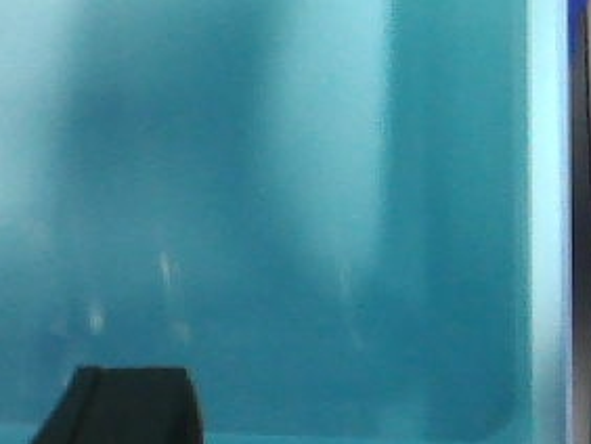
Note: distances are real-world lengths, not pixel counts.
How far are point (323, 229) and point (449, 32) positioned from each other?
5.7 cm

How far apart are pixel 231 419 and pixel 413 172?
7.2 centimetres

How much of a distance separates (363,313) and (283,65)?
6.6 cm

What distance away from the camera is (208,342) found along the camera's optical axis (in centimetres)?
24.7

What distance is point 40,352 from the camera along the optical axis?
0.248m

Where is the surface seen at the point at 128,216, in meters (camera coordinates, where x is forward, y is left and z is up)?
(0.256, 0.040, 0.001)

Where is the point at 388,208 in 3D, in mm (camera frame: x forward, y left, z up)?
(252, -23, 3)

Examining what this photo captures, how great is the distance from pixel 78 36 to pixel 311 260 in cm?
8.2

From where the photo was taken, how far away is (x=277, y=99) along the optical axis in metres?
0.260

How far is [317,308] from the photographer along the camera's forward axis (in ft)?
0.814

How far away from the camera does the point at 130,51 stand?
0.263 metres

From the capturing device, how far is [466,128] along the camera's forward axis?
0.244m

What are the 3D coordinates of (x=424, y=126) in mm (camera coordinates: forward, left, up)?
(252, -32, 23)

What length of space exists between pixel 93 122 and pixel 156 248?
0.117ft

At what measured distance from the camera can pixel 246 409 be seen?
244 millimetres

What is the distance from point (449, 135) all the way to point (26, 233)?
10.4cm

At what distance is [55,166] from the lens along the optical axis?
258 millimetres

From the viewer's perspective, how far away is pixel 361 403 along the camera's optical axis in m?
0.243
